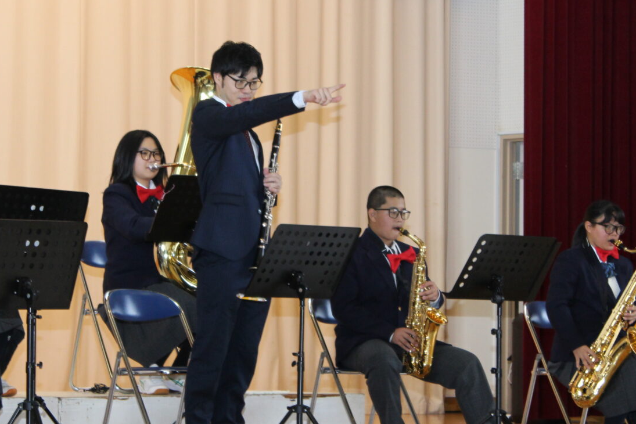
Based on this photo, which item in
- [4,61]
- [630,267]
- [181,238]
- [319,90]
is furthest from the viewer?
[4,61]

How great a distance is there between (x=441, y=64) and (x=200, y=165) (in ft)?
25.5

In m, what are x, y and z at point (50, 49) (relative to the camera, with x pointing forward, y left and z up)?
(13.99, 1.54, 0.94)

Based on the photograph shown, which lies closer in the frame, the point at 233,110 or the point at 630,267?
the point at 233,110

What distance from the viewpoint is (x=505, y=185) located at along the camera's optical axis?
16.7 m

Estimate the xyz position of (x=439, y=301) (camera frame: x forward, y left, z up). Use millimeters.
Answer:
(10291, -516, -377)

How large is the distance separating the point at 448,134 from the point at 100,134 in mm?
3067

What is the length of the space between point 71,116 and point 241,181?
5.61 m

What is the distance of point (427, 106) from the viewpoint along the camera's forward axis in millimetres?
16200

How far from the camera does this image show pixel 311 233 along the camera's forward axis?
8.87 m

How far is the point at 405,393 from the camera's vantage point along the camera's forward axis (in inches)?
401

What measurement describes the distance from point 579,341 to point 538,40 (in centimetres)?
518

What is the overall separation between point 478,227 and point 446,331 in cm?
86

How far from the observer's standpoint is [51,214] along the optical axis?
9008 mm

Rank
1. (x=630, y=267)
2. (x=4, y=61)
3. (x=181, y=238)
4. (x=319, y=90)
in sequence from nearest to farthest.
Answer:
1. (x=319, y=90)
2. (x=181, y=238)
3. (x=630, y=267)
4. (x=4, y=61)

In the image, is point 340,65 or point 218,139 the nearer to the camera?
point 218,139

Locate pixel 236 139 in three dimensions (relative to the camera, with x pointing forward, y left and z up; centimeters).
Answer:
(856, 29, 25)

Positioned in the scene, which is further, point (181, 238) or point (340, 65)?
point (340, 65)

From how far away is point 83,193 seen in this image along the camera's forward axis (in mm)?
8979

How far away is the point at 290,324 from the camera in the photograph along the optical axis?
15.1 m

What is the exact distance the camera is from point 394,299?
10466mm

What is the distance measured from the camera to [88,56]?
1425 centimetres

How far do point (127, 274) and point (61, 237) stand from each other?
246 centimetres
